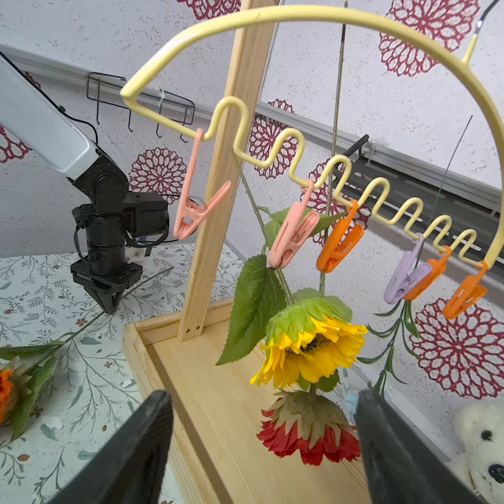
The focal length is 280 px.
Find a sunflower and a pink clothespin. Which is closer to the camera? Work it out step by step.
Sunflower: pixel (313, 343), depth: about 20.6 cm
Pink clothespin: pixel (293, 233), depth: about 25.8 cm
Comparison: 20.6 < 25.8
Closer to the camera: sunflower
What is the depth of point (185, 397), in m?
0.456
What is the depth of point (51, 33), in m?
0.546
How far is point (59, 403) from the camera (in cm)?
39.9
